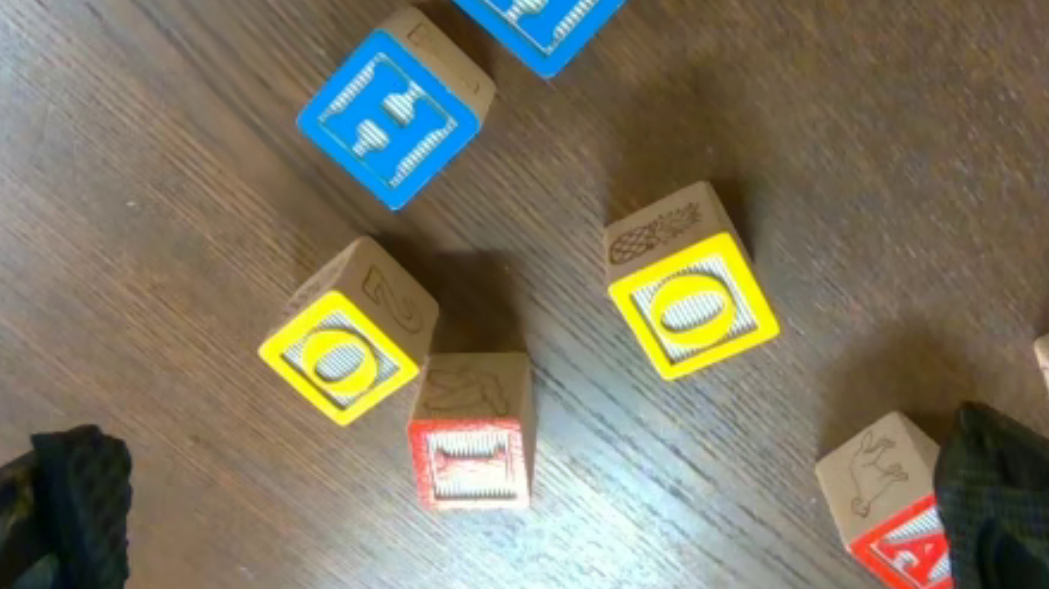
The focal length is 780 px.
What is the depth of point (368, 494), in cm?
24.9
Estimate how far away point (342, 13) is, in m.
0.189
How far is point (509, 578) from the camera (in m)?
0.258
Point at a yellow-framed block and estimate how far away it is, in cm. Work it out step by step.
Location: (716, 246)
Edges: (638, 336), (756, 279)
Size in the image = √((756 − 638)² + (336 − 279)²) = 131 px
Real size ≈ 3.0 cm
Depth = focal length × real size ÷ size in the image = 780 × 3.0 ÷ 131 = 17.9 cm
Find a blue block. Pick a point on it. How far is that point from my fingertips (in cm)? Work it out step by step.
Where the fingertips would meet: at (500, 466), depth ≈ 9.5 cm
Blue block: at (389, 122), depth ≈ 16.6 cm
Forward = object depth − fingertip depth = 16.6 − 9.5 = 7.1 cm
Right of the fingertips ≈ -2.4 cm
Down from the fingertips ≈ -4.9 cm
Total distance = √(forward² + right² + down²) = √(7.1² + (-2.4)² + (-4.9)²) = 9.0 cm
